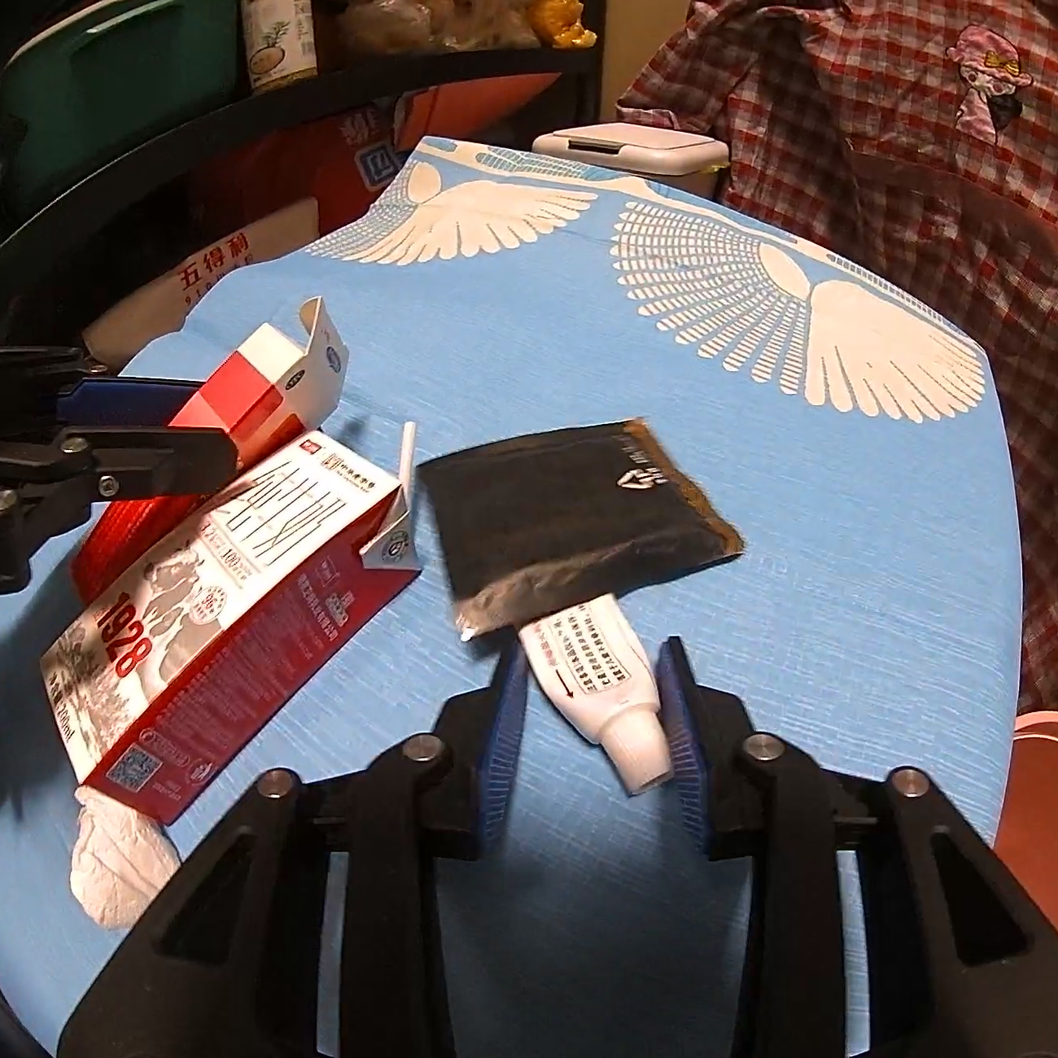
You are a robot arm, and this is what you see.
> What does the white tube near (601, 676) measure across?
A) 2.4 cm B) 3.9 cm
A)
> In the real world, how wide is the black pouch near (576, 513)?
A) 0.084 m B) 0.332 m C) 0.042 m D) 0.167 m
A)
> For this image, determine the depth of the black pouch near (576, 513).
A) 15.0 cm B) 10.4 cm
A)
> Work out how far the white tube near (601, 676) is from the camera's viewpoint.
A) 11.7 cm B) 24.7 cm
A)
